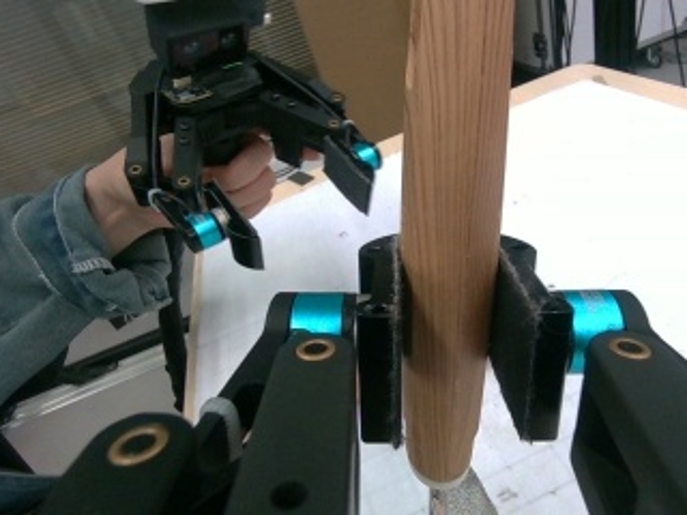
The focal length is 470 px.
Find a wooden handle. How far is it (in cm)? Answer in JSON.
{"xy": [460, 50], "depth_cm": 7.4}
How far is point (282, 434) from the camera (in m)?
0.053
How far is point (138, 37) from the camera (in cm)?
214.7
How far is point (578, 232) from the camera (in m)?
0.356
